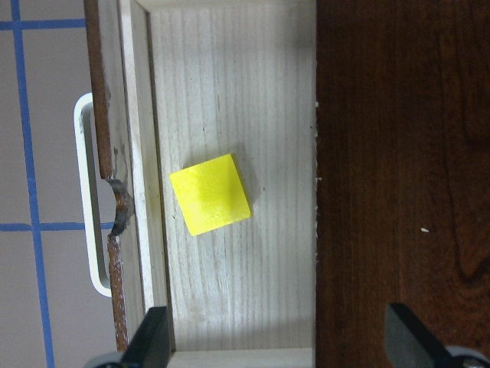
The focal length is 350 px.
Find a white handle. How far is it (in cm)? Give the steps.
Pixel: (84, 106)
Opposite edges: (81, 97), (100, 293)
Size in pixels = √((100 - 81)² + (293 - 97)²) = 197 px
Real size ≈ 16.4 cm
Depth = focal length × real size / size in pixels = 350 × 16.4 / 197 = 29.1 cm
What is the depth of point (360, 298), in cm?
23.1
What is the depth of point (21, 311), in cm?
45.7
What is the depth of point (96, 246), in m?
0.293
